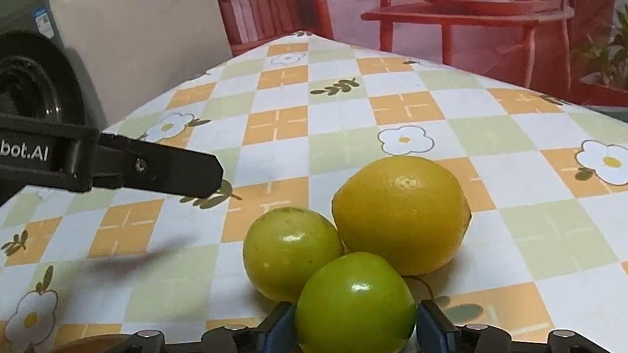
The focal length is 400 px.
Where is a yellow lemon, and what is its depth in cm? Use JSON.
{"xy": [402, 211], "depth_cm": 16.5}
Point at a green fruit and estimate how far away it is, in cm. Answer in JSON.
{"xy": [357, 312], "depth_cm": 12.4}
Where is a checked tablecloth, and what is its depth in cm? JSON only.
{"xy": [561, 227], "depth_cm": 20.6}
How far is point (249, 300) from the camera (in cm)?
19.6
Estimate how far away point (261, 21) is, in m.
0.693
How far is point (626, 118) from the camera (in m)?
0.852
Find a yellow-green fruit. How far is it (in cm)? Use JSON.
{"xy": [290, 251], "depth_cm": 17.0}
